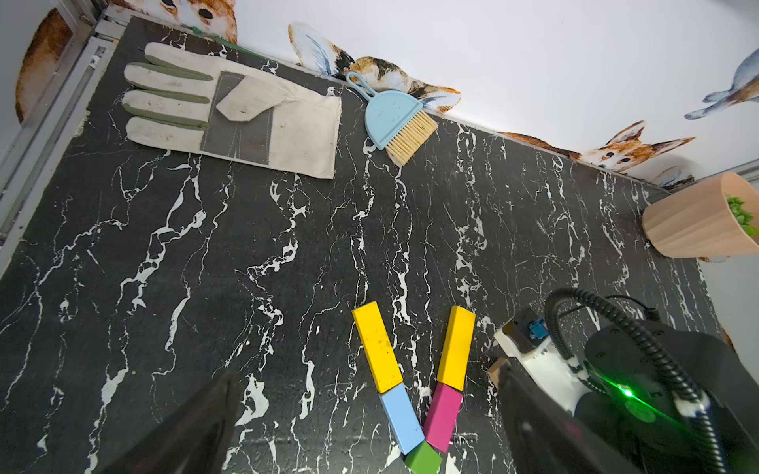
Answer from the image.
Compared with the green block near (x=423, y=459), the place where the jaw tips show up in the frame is higher.
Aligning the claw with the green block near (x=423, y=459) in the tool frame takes 6 cm to the right and 24 cm down.
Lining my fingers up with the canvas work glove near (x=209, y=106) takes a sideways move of 20 cm to the left.
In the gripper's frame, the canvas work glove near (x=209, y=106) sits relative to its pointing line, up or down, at 7 cm up.
